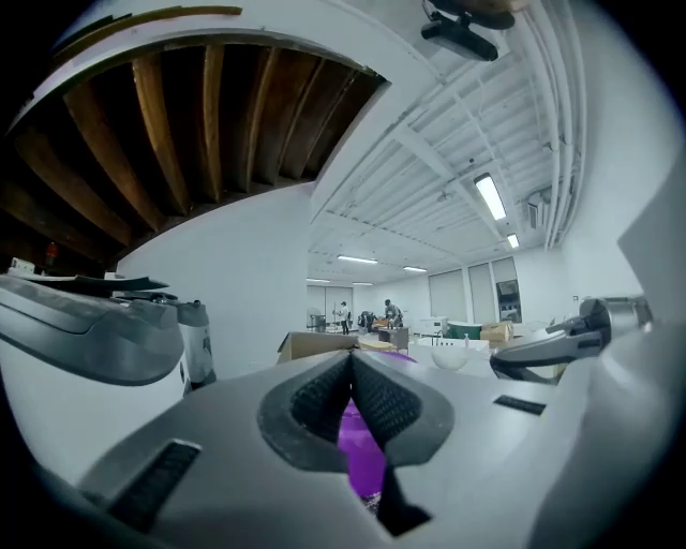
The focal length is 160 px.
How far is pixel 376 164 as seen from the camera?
1611 millimetres

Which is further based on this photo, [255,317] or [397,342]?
[397,342]

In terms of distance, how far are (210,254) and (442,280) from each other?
603.2 centimetres

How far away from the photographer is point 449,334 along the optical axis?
4701 mm

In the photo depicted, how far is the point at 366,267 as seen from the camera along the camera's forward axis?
4685 mm

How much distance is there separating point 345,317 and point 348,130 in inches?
191.06

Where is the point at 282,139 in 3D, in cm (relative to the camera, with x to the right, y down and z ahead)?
(-46.7, -97.2, 93.3)

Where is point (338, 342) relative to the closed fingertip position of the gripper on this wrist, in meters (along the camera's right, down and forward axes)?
(-0.070, 0.456, 1.017)

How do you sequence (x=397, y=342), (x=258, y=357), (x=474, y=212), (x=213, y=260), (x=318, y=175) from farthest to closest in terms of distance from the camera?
(x=397, y=342) → (x=474, y=212) → (x=318, y=175) → (x=258, y=357) → (x=213, y=260)

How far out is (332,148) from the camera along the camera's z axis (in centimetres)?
133.9

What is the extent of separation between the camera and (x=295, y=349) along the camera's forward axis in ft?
3.08

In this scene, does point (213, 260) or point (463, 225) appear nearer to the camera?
point (213, 260)

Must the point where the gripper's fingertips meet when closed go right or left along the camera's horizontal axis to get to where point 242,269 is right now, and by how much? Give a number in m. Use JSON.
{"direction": "left", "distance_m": 0.904}

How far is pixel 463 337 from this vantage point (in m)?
4.24

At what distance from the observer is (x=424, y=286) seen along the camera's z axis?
214.14 inches

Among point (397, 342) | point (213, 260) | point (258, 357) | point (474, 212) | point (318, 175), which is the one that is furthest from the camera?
point (397, 342)

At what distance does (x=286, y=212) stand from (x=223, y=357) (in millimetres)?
1465

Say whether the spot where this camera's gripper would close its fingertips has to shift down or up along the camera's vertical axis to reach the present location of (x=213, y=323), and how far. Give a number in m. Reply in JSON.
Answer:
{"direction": "down", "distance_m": 0.352}

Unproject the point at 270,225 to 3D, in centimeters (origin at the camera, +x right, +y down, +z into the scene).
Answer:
(-72.9, -45.7, 143.5)

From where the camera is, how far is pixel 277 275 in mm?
1455

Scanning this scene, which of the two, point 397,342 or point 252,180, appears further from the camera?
point 397,342

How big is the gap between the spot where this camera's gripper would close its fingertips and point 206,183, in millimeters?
1465

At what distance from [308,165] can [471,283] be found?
548.6cm

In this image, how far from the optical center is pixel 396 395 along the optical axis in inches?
2.57

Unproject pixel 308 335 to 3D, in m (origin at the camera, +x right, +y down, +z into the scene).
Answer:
(-0.250, 0.404, 0.999)

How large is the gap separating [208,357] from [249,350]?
1.595 ft

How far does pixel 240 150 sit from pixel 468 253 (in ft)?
17.05
